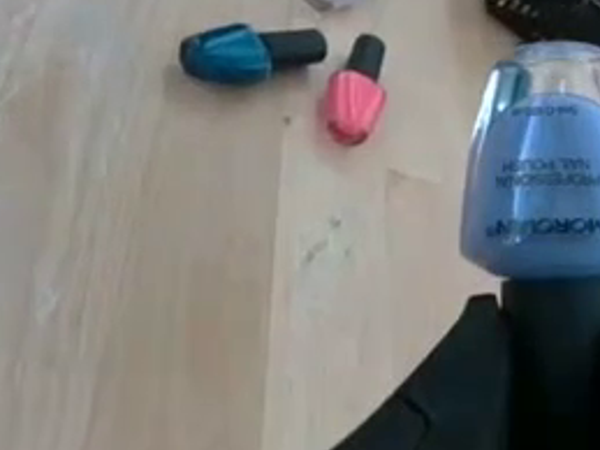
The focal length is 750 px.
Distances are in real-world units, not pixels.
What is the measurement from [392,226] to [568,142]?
215 millimetres

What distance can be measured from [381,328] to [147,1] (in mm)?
160

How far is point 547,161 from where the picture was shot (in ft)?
0.293

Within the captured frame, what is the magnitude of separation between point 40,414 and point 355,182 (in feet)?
0.481

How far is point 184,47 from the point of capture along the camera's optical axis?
0.297 metres

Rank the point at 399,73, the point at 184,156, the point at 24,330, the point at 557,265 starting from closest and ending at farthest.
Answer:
1. the point at 557,265
2. the point at 24,330
3. the point at 184,156
4. the point at 399,73

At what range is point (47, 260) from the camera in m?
0.237

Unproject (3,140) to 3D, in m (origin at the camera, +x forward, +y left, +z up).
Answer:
(0.253, 0.087, 0.026)

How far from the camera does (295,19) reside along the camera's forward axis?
35.3 centimetres

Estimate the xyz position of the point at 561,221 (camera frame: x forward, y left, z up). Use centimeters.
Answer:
(8.7, -3.2, 0.0)

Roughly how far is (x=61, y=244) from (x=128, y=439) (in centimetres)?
6.2

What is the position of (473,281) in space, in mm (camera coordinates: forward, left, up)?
(305, -72, -24)

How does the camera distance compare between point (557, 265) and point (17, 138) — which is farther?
point (17, 138)

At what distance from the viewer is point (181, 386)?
0.757 ft

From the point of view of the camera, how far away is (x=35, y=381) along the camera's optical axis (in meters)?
0.216

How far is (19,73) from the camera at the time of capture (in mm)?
270

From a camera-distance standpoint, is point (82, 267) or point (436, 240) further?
point (436, 240)

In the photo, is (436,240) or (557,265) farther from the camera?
(436,240)

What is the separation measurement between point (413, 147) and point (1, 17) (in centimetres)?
16.5

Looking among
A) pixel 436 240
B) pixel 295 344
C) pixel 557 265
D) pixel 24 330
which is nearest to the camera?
pixel 557 265

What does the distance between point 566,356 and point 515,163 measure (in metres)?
0.025

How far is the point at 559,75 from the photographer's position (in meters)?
0.092

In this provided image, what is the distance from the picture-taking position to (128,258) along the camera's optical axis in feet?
0.812
